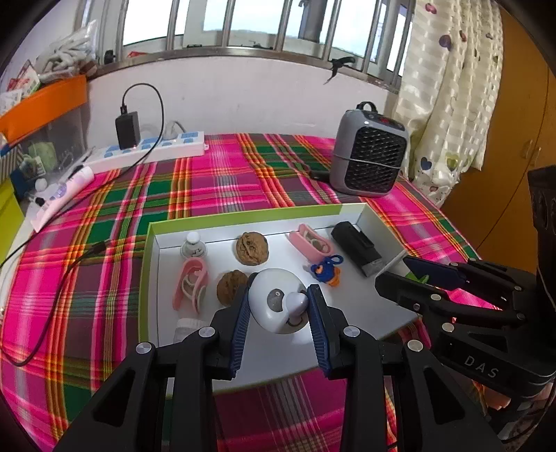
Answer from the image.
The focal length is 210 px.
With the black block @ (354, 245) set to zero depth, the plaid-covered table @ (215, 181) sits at eight centimetres.
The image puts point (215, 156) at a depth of thirty-five centimetres.
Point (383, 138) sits twenty-five centimetres from the camera.
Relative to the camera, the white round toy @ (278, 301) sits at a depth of eleven centimetres.
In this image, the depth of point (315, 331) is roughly nine centimetres.
